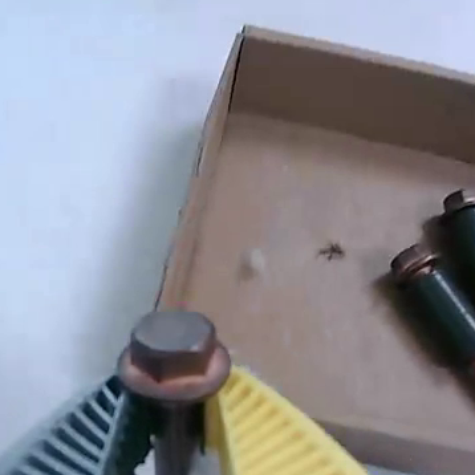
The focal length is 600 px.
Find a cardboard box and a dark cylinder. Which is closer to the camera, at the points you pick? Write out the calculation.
Cardboard box: at (340, 143), depth ≈ 30.2 cm
Dark cylinder: at (467, 219), depth ≈ 27.0 cm
Compare the depths: 27.0 < 30.2
Answer: dark cylinder
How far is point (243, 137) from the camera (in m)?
0.299
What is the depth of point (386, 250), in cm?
27.9
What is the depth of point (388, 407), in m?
0.247
